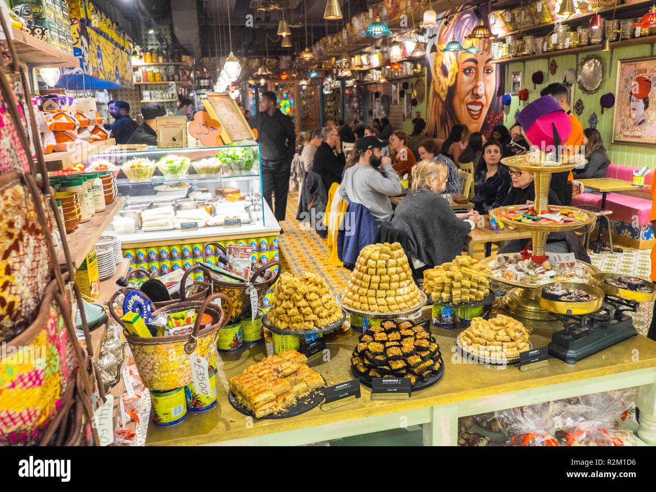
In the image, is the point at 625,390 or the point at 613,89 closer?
the point at 625,390

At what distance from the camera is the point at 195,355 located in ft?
5.54

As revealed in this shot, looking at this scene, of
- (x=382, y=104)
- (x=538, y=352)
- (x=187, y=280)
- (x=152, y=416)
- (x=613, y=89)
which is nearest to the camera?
(x=152, y=416)

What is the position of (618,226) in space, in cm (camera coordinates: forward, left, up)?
(769, -447, 30)

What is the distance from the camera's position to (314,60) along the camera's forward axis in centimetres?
1703

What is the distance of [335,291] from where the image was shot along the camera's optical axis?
5.73 m

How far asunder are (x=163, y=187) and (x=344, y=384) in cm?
338

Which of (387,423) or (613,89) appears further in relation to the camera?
(613,89)

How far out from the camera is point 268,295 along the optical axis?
4.28 meters

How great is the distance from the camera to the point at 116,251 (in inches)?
129

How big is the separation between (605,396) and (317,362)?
1448 millimetres

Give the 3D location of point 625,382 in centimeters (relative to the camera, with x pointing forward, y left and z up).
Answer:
(220, -131, -60)

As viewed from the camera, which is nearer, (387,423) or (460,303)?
(387,423)

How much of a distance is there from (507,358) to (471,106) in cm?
1053

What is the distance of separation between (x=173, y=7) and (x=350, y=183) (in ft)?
36.2

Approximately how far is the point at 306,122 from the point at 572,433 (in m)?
21.8

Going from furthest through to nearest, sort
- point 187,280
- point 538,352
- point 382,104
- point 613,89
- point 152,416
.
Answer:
1. point 382,104
2. point 613,89
3. point 187,280
4. point 538,352
5. point 152,416

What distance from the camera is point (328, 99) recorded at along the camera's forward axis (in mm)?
22703

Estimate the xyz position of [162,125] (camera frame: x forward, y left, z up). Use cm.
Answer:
(438, 145, 105)

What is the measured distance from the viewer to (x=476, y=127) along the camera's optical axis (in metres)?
11.6

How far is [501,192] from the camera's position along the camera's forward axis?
236 inches

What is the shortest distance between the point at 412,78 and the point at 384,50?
1709 millimetres

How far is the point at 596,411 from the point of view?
2.42 m
